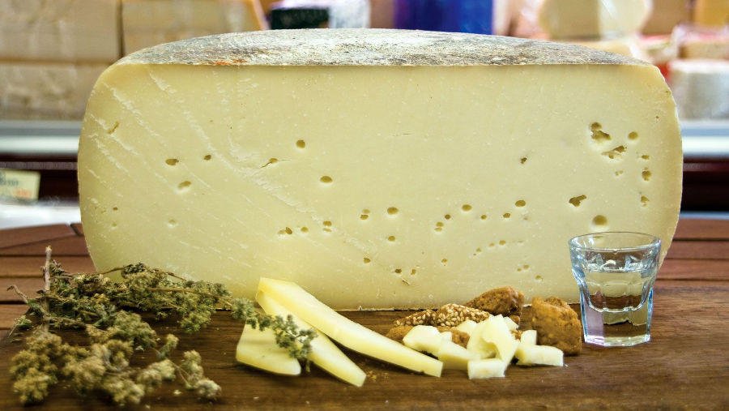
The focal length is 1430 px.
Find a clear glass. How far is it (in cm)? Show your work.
Pixel: (616, 285)
Edges: (614, 232), (617, 346)
Size in pixels = √((617 − 614)² + (346 − 232)²) = 114 px
Actual size ≈ 5.7 cm
Depth = focal length × actual size / size in pixels = 1430 × 5.7 / 114 = 71.5 cm
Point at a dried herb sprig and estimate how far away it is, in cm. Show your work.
Pixel: (125, 333)
Edges: (26, 340), (313, 331)
Size in pixels = √((313 − 26)² + (340 − 331)²) = 287 px
Actual size ≈ 13.3 cm
Depth = focal length × actual size / size in pixels = 1430 × 13.3 / 287 = 66.3 cm
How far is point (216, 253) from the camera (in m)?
0.771
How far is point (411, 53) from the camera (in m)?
0.763
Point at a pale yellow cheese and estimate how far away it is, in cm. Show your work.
Pixel: (374, 163)
Edges: (78, 171), (678, 159)
Size in pixels = √((678 − 78)² + (171 − 159)²) = 600 px
Actual size ≈ 31.9 cm
Depth = focal length × actual size / size in pixels = 1430 × 31.9 / 600 = 76.0 cm
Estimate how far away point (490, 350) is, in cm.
68.0
